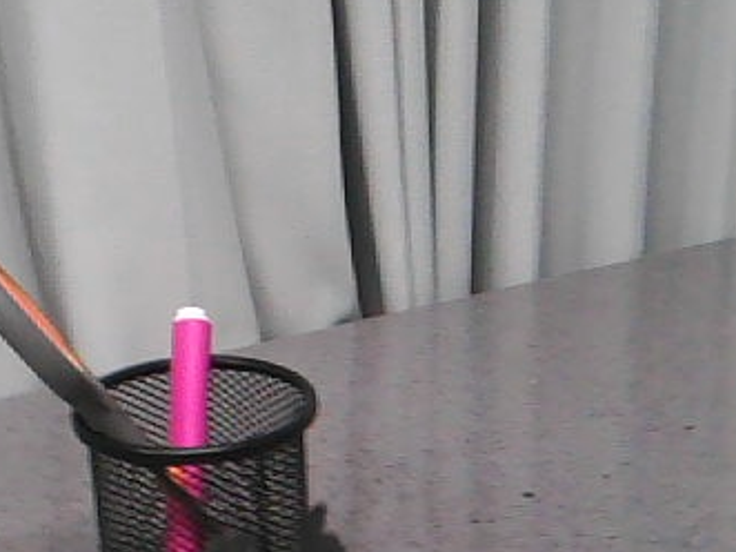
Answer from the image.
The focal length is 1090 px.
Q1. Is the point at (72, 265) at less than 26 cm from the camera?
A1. Nope

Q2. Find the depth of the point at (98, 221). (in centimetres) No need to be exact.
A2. 63 cm

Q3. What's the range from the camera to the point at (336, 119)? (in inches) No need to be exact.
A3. 29 in

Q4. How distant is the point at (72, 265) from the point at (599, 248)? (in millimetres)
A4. 443 mm

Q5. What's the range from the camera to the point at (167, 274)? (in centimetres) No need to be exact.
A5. 66 cm

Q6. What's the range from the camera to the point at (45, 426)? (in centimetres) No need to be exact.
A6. 60 cm

